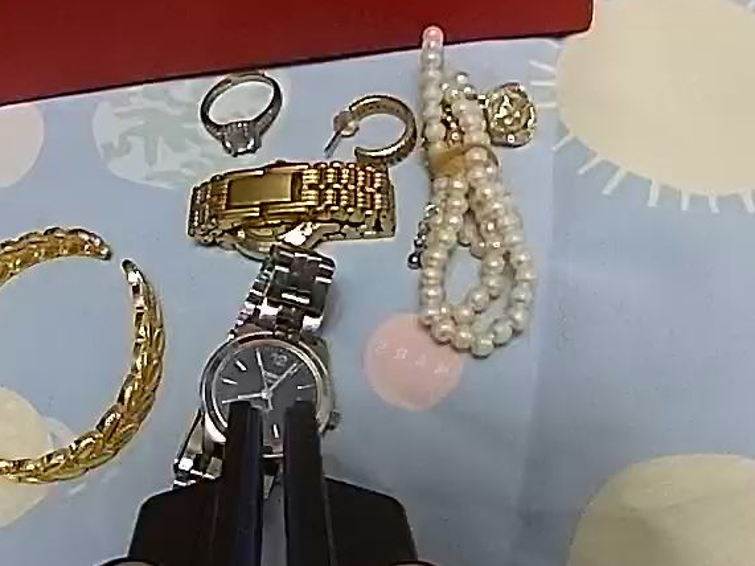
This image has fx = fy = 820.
Q1. If a laser dot intended for the gold watch at pixel (291, 201) fell on the gold cuff, would the dot be off to the left or right of where it should be?
A1. left

Q2. If columns are counted from the image's left edge, is the gold cuff's column number minus the silver watch at pixel (271, 373)'s negative or positive?
A2. negative

